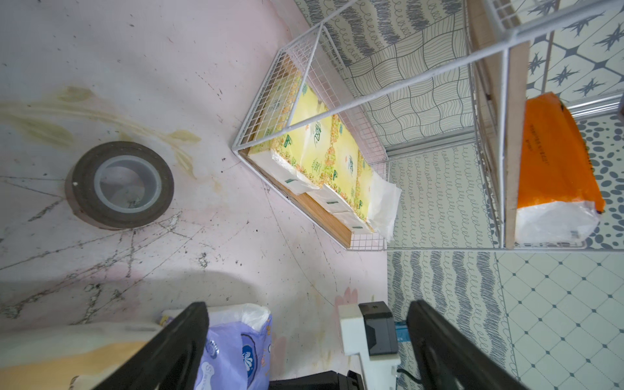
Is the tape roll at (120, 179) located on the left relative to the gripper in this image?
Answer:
yep
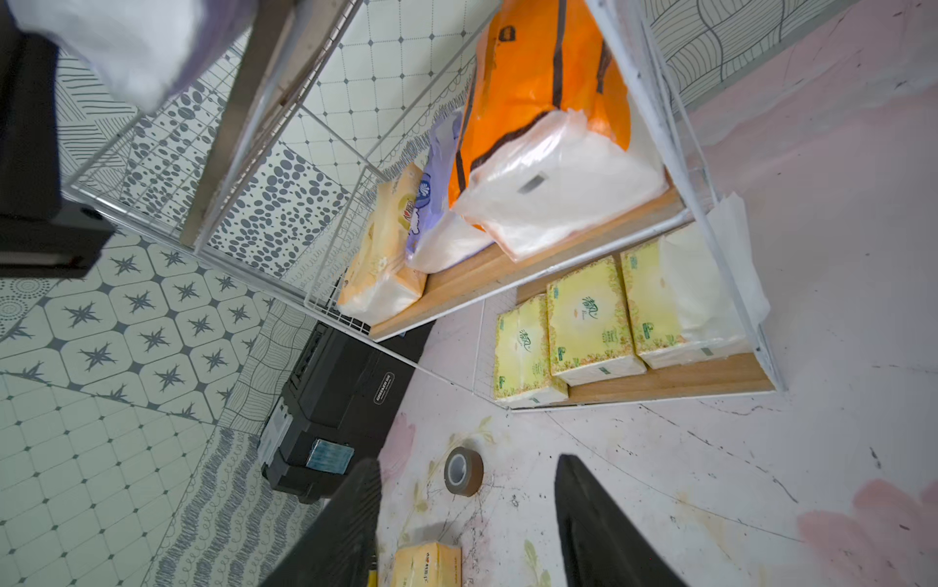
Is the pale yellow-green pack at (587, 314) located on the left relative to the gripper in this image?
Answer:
nope
